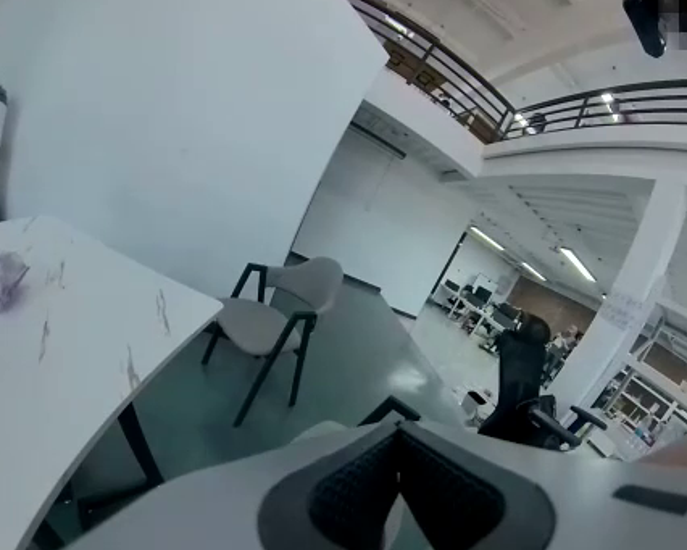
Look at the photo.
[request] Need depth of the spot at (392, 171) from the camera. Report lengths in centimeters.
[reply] 359.9 centimeters
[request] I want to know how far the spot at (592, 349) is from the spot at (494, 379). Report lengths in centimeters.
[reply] 240.0 centimeters
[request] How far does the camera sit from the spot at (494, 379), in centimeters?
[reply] 293.6 centimeters
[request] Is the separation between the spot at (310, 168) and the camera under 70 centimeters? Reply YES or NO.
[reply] NO
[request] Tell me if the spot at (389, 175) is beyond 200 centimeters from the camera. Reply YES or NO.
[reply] YES
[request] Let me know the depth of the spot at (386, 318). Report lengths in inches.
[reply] 125.4 inches
